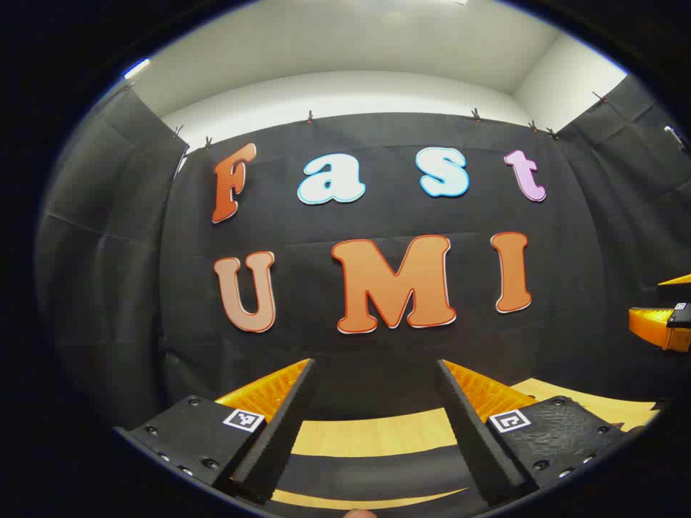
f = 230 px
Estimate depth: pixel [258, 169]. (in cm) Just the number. 79.9
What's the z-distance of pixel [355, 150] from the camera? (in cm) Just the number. 74.3
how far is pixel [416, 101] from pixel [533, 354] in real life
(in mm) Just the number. 1251
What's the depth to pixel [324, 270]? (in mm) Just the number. 727
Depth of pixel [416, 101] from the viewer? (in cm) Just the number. 79.1
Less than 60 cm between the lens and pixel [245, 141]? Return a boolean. False
